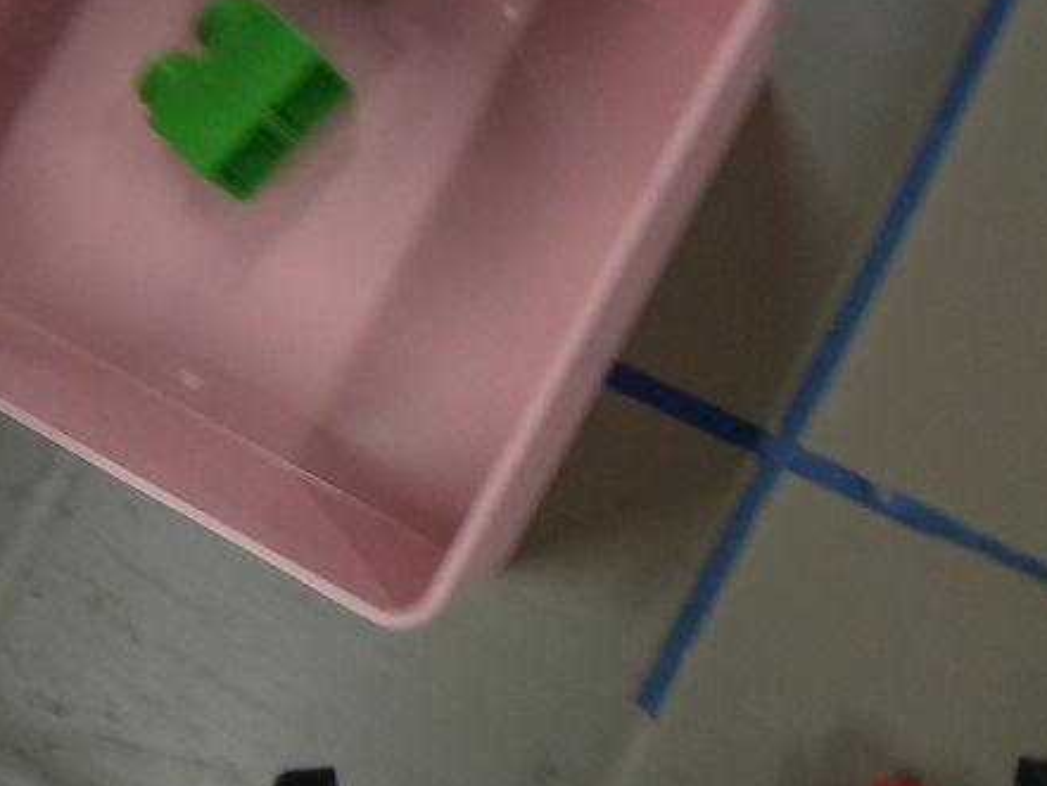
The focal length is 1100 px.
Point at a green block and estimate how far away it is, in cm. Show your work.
Location: (238, 105)
Edges: (178, 153), (296, 32)
Size in the image = √((296 - 178)² + (153 - 32)²) = 169 px
Actual size ≈ 6.2 cm
Distance = focal length × actual size / size in the image = 1100 × 6.2 / 169 = 40.4 cm
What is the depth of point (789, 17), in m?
0.411
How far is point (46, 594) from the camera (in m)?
0.432
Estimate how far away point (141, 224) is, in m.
0.442
